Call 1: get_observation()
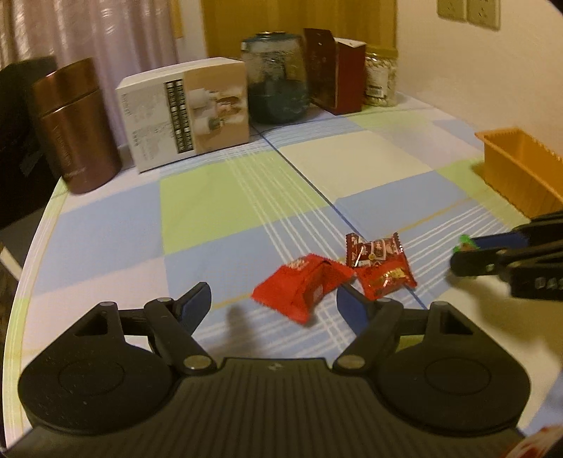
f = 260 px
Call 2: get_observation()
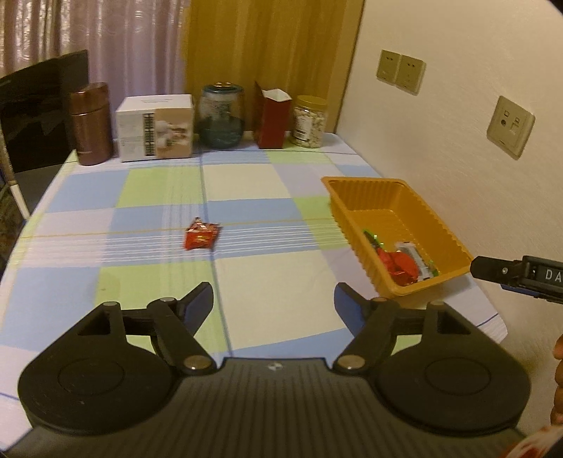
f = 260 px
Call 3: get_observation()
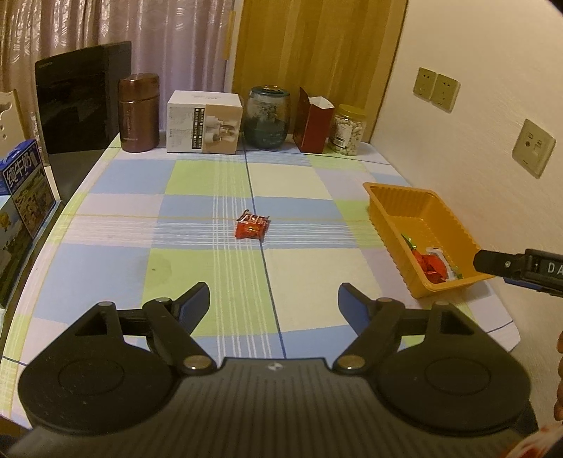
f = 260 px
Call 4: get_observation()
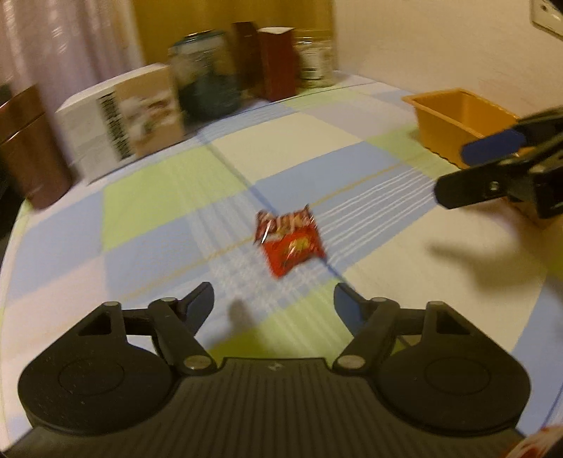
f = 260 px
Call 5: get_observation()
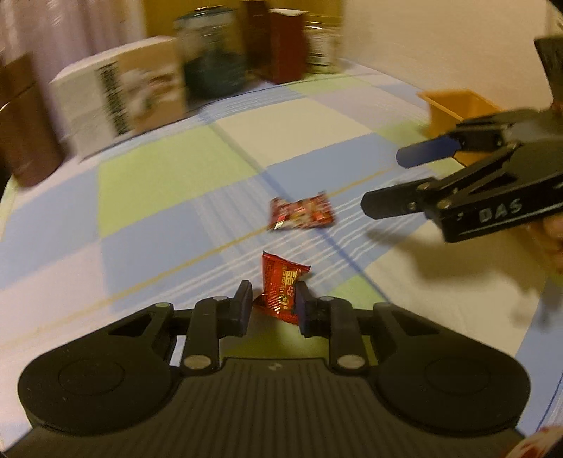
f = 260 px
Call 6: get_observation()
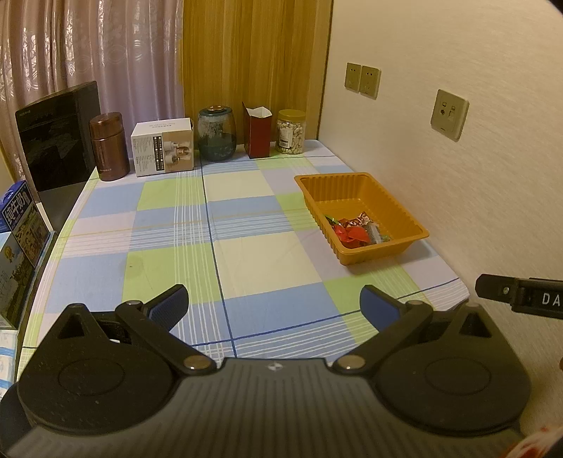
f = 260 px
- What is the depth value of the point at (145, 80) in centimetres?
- 132.5 cm.
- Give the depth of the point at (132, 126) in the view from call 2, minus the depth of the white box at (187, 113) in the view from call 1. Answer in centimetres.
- 18.6 cm.
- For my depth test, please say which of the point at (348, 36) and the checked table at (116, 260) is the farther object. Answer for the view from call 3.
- The point at (348, 36).
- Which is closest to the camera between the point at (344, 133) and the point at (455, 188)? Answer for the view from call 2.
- The point at (455, 188).
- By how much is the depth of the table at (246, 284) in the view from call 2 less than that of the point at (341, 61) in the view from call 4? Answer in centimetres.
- 27.5 cm.
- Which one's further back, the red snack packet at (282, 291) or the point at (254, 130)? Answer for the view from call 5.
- The point at (254, 130).
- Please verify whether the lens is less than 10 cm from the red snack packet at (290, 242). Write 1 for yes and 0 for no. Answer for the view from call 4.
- 0
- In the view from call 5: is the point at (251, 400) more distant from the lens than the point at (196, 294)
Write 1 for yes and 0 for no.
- 0
